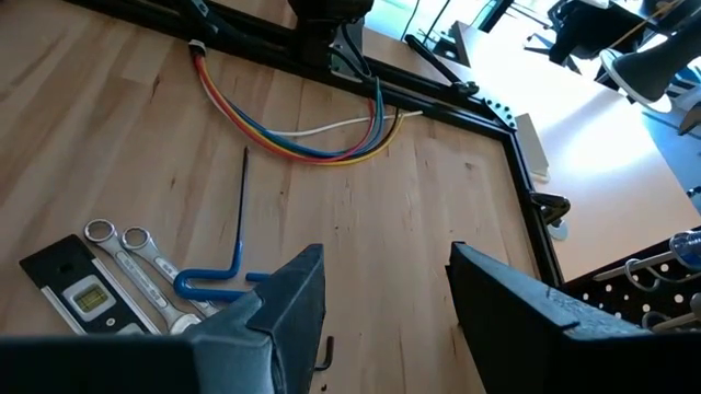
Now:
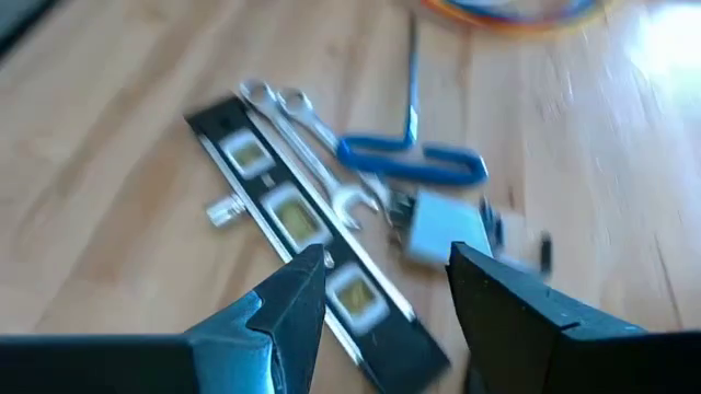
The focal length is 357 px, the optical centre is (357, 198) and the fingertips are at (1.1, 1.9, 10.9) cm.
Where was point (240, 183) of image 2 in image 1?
[81, 326]
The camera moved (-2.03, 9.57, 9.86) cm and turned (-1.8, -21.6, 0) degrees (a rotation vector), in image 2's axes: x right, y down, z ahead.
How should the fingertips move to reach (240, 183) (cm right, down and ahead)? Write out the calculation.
Same point in image 1: (81, 326)
Lens distortion: small
Without the rotation = (81, 326) rotated by (1.8, 21.6, 0) degrees = (255, 292)
Shift in y = 292 - 183 = 109 px
Pixels from centre = 292 - 198 = 94 px
Depth = (focal length * move down - pixels from centre * move ahead) / shift = (357 * 9.57 - 94 * 9.86) / 109 = (3416.49 - 926.84) / 109 = 2489.65 / 109 = 22.8 cm
Right of the camera = (x - centre x) * depth / focal length = (240 - 357) * 22.8 / 357 = -7.5 cm
Down from the camera = (y - centre y) * depth / focal length = (183 - 198) * 22.8 / 357 = -1.0 cm
From the fingertips = (right, down, depth) - fingertips = (-7.5, -1.0, 22.8) - (1.1, 1.9, 10.9) = (-8.6, -2.9, 11.9) cm
Between the fingers? no
